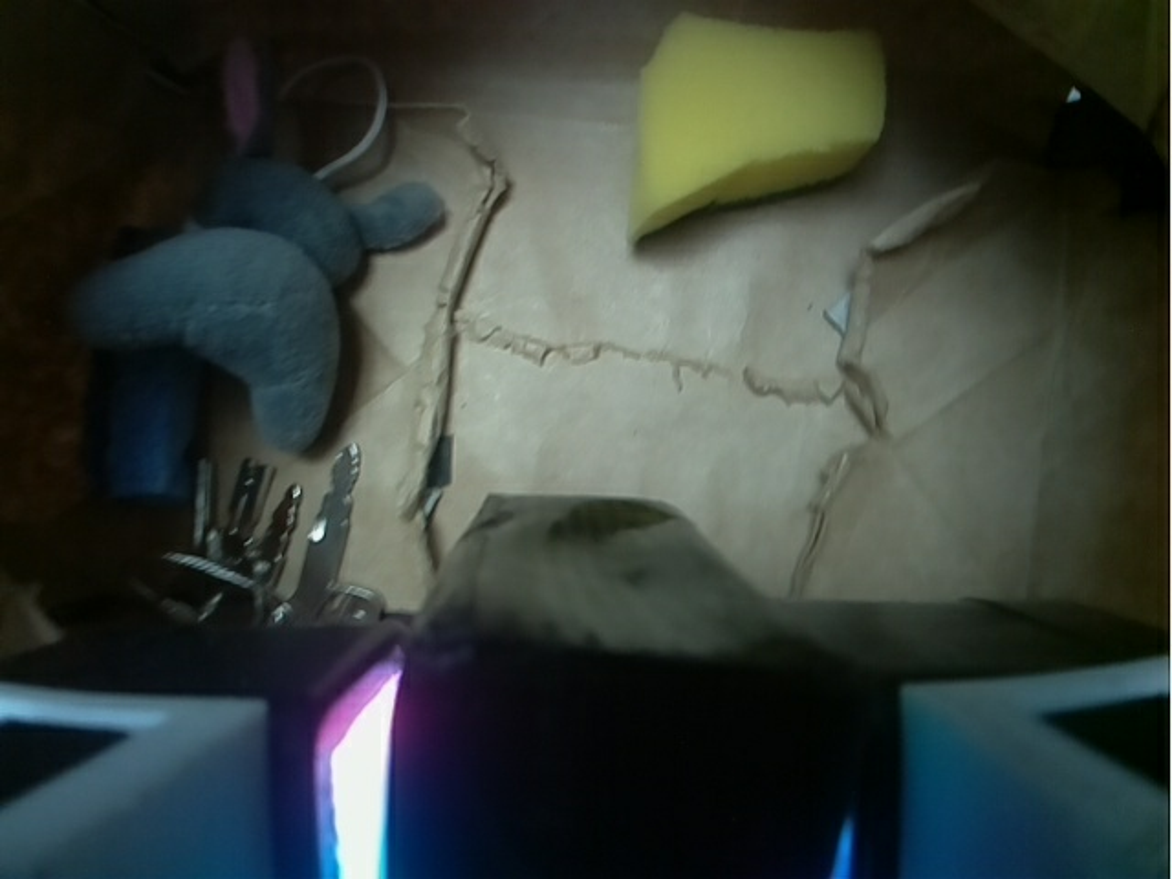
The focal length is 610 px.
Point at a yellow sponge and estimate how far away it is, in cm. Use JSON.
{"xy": [755, 110], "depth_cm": 12.5}
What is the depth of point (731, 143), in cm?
12.7
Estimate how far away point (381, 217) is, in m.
0.155
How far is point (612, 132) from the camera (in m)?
0.156
